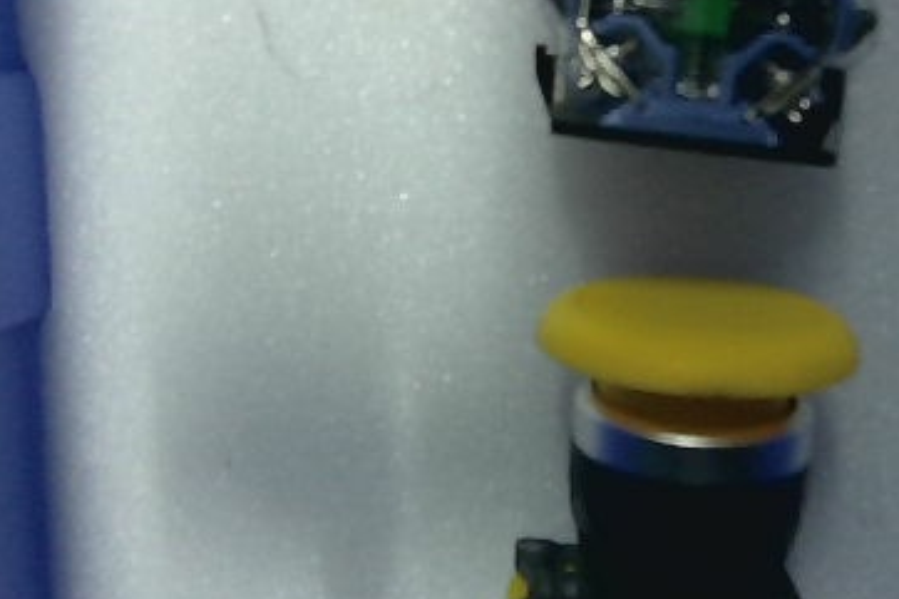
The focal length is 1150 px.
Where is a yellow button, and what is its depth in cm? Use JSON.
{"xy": [713, 339], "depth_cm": 13.9}
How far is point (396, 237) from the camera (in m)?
0.158
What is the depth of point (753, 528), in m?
0.136
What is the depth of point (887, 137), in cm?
15.7
